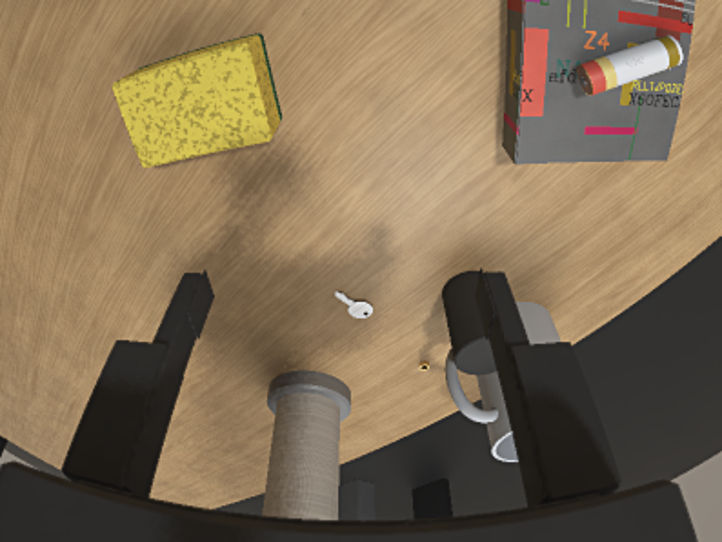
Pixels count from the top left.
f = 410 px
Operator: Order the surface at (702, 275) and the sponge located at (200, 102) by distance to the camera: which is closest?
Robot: the sponge located at (200, 102)
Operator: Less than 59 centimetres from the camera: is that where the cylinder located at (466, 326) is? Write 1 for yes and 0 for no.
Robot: 1
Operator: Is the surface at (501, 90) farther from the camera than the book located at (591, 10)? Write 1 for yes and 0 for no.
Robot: 1
